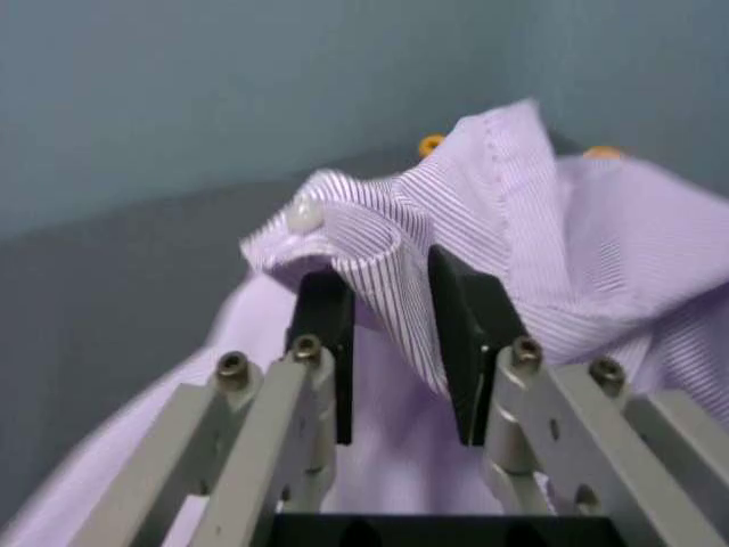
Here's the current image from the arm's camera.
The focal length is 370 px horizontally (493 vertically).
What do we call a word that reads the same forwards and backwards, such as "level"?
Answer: A word like that is called a palindrome.
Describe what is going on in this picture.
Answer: A two-fingered gripper with black tips is reaching towards a pale purple striped garment, with a fold of the cloth between its fingers. A pale button shows on the cloth, and two small orange things peek out from behind it. The background is plain grey and blue-grey.
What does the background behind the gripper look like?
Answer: It is a plain, blurry backdrop, blue-grey at the top and dark grey lower down on the left.
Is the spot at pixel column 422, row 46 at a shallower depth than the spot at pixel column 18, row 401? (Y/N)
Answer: N
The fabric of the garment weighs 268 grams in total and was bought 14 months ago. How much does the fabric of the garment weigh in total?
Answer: 268 grams
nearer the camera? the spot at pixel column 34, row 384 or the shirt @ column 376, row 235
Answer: the shirt @ column 376, row 235
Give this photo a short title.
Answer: Gripper at a Fold of Striped Cloth
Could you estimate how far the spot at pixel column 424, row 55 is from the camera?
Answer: about 0.532 metres
